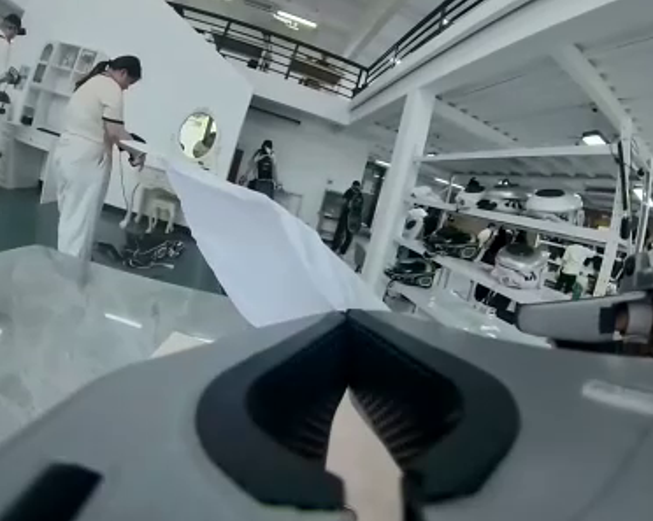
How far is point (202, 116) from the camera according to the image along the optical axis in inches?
105.99

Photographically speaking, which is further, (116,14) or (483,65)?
(116,14)

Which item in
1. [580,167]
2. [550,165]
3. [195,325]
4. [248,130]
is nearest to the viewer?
[195,325]

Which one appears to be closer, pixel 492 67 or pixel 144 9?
pixel 492 67

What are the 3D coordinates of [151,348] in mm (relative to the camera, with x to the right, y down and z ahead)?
(-261, 145, 376)

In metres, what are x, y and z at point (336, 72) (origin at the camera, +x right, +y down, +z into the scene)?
(0.169, -3.739, 4.414)

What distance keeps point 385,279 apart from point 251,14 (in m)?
7.958

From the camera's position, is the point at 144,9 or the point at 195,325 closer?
the point at 195,325

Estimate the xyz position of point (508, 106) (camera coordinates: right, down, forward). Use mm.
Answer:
(2269, -1774, 2453)

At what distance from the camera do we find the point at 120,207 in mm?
2717

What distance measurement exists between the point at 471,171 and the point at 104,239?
11.892ft

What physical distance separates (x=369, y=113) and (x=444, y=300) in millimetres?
2999

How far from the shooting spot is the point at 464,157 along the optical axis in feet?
5.985

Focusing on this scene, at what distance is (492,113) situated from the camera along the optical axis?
2.804 meters

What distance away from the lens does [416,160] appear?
8.019ft

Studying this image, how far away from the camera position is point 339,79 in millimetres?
4407

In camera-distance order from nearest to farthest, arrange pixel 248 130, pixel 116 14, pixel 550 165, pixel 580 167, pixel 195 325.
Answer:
pixel 195 325 → pixel 580 167 → pixel 550 165 → pixel 116 14 → pixel 248 130

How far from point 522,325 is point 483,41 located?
2398 millimetres

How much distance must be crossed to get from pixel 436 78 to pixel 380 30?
417.2 centimetres

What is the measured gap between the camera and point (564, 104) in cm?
190.0

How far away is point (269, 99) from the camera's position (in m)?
4.017

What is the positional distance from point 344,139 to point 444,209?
13.424 ft

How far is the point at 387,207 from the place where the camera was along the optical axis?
8.847ft
